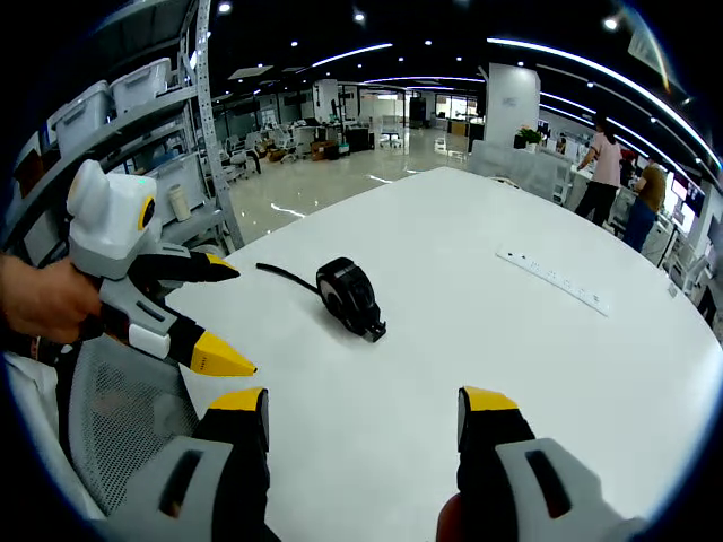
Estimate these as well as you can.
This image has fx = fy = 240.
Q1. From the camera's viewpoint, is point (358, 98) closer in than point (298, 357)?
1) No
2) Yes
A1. 1) No

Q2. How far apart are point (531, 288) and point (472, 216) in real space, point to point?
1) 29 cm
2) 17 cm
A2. 1) 29 cm

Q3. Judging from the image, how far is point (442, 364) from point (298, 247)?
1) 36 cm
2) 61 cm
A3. 1) 36 cm

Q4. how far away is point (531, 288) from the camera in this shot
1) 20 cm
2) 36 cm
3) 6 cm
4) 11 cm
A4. 2) 36 cm

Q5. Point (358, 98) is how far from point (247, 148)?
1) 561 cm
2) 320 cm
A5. 2) 320 cm

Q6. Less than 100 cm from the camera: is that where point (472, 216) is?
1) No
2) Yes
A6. 2) Yes

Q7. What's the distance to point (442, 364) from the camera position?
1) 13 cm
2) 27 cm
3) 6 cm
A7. 2) 27 cm

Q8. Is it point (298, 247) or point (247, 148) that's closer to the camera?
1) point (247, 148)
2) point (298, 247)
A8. 2) point (298, 247)

